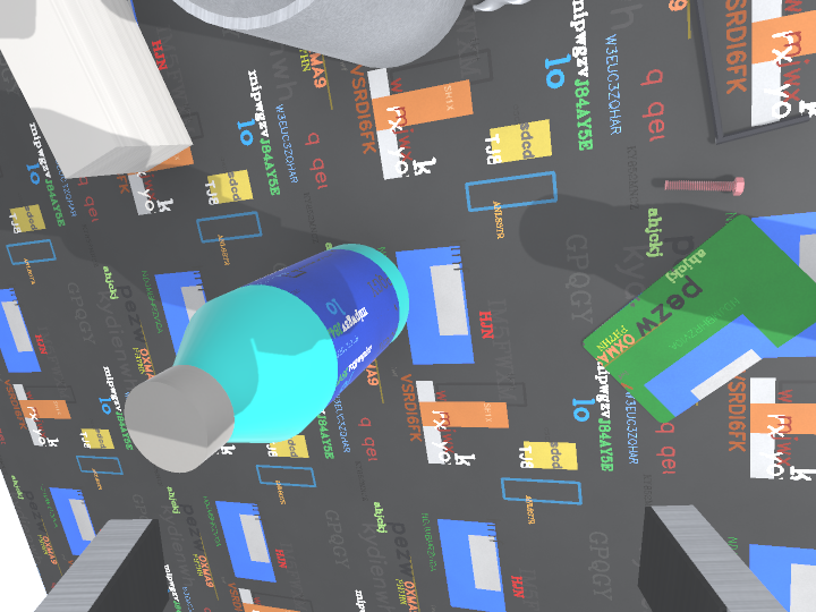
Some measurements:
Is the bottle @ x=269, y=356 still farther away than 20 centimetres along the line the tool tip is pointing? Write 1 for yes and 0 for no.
0
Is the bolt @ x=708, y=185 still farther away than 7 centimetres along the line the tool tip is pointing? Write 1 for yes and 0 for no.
1
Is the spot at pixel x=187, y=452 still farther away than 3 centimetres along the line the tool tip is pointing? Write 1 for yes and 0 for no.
1
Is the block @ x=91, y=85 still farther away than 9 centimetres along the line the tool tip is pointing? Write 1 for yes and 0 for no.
1
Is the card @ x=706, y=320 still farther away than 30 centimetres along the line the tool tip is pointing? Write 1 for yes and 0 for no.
0
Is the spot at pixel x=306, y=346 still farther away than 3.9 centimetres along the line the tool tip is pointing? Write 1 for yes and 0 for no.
1
